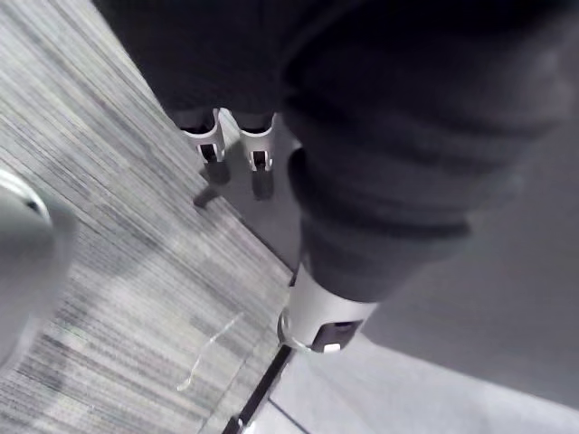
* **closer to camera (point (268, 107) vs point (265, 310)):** point (268, 107)
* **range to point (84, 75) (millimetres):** 528
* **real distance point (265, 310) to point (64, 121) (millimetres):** 597
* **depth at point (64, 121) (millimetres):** 509
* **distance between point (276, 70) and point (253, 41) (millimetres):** 7
